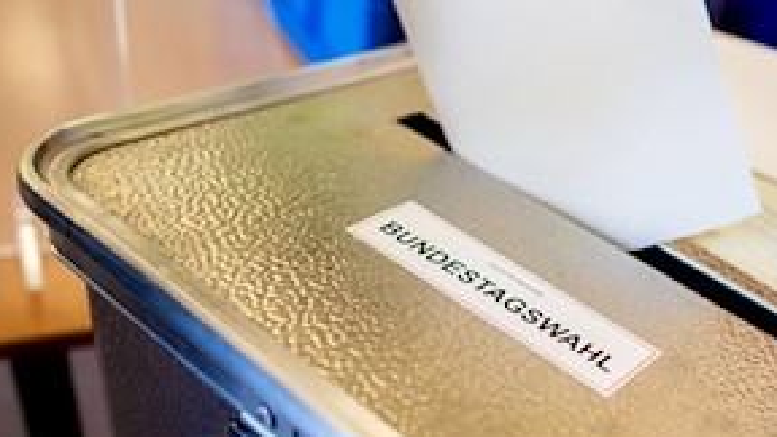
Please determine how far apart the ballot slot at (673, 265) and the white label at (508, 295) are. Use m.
Around 0.113 meters, point to point.
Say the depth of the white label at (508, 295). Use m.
0.638 meters.
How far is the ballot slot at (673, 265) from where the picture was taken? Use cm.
71.5 centimeters.
